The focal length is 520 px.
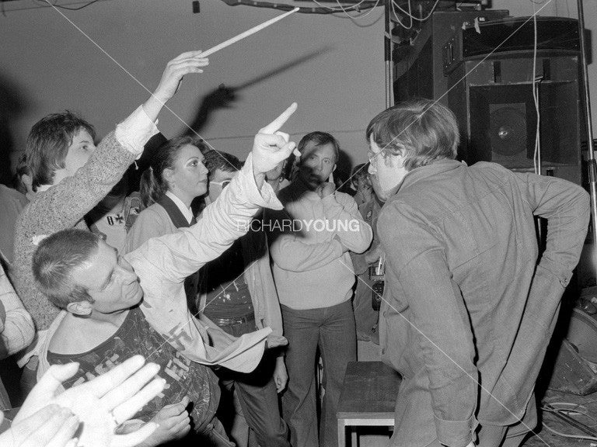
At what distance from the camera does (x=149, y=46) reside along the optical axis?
493cm

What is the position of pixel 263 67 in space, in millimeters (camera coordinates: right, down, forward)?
(-324, -1427, 4805)

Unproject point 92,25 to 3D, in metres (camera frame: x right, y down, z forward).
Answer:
(-1.97, -1.90, 5.02)

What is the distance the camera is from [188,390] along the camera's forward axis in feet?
4.49

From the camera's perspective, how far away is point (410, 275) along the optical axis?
1.07 m

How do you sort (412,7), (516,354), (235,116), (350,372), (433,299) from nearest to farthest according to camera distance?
(433,299)
(516,354)
(350,372)
(412,7)
(235,116)

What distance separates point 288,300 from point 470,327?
1.29 metres

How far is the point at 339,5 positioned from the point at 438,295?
4080 millimetres

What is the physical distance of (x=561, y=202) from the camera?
4.48 feet

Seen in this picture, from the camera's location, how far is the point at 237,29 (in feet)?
15.8

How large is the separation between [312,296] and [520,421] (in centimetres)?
114

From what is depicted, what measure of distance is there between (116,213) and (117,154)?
1.57 metres

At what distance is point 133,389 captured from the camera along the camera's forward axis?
24.1 inches

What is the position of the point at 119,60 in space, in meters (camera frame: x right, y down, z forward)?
(-1.69, -1.55, 4.96)

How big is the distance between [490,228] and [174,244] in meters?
0.76

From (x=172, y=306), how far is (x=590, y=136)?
2.10 meters

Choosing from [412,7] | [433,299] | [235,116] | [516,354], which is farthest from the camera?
[235,116]

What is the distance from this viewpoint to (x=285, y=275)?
2.35 metres

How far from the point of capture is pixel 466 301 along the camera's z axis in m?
1.19

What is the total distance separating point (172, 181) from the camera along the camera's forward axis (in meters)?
2.08

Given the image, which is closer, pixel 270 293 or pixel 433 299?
pixel 433 299

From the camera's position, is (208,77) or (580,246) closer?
(580,246)
